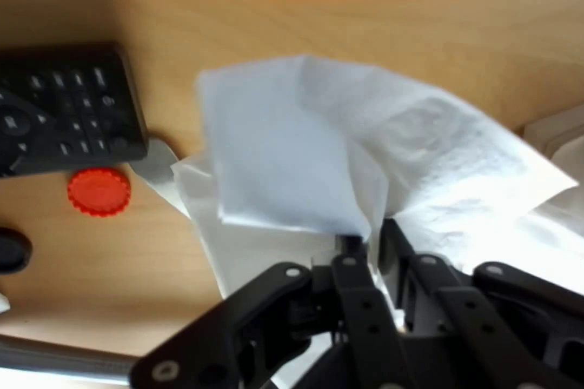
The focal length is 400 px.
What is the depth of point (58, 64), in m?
0.168
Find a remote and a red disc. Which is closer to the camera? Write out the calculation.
Remote: pixel (46, 116), depth ≈ 17.7 cm
Red disc: pixel (98, 189), depth ≈ 22.0 cm
Comparison: 17.7 < 22.0
Closer: remote
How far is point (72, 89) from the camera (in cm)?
17.4
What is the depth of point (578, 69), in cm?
25.9
